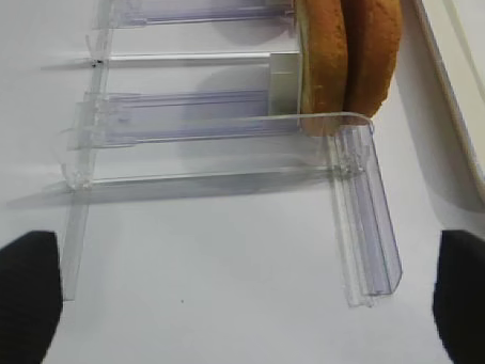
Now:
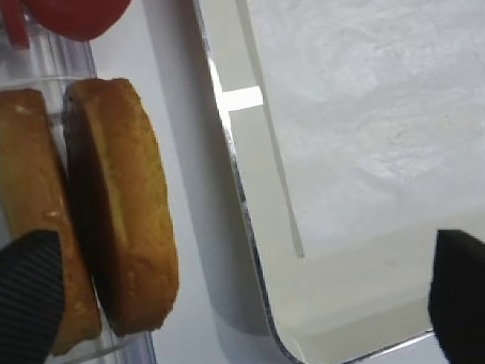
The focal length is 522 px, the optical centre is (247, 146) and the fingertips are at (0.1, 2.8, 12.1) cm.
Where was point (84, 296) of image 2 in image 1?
[340, 30]
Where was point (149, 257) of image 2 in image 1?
[383, 4]
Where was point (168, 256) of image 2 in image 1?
[394, 8]
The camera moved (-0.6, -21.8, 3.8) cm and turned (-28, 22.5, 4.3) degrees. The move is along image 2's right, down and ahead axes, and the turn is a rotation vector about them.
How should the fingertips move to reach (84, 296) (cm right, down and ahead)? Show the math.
Same point in image 1: (340, 30)
Lens distortion: small
Without the rotation = (340, 30) rotated by (28, -22.5, -4.3) degrees = (100, -308)
Disparity in y = -308 - 296 = -604 px
Pixels from centre = -308 - 146 = -454 px
Depth = (focal length * move down - pixels from centre * move ahead) / disparity = (522 * (-21.8) - (-454) * 3.8) / (-604) = (-11379.6 - (-1725.2)) / (-604) = -9654.4 / (-604) = 16.0 cm
Right of the camera = (x - centre x) * depth / focal length = (84 - 247) * 16.0 / 522 = -5.0 cm
Down from the camera = (y - centre y) * depth / focal length = (296 - 146) * 16.0 / 522 = 4.6 cm
From the fingertips = (right, down, depth) - fingertips = (-5.0, 4.6, 16.0) - (0.1, 2.8, 12.1) = (-5.1, 1.8, 3.9) cm
Between the fingers? no
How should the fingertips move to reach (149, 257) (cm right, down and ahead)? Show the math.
Same point in image 1: (383, 4)
Lens distortion: small
Without the rotation = (383, 4) rotated by (28, -22.5, -4.3) degrees = (154, -344)
Disparity in y = -344 - 257 = -601 px
Pixels from centre = -344 - 146 = -490 px
Depth = (focal length * move down - pixels from centre * move ahead) / disparity = (522 * (-21.8) - (-490) * 3.8) / (-601) = (-11379.6 - (-1862)) / (-601) = -9517.6 / (-601) = 15.8 cm
Right of the camera = (x - centre x) * depth / focal length = (149 - 247) * 15.8 / 522 = -3.0 cm
Down from the camera = (y - centre y) * depth / focal length = (257 - 146) * 15.8 / 522 = 3.4 cm
From the fingertips = (right, down, depth) - fingertips = (-3.0, 3.4, 15.8) - (0.1, 2.8, 12.1) = (-3.1, 0.6, 3.7) cm
Between the fingers? no
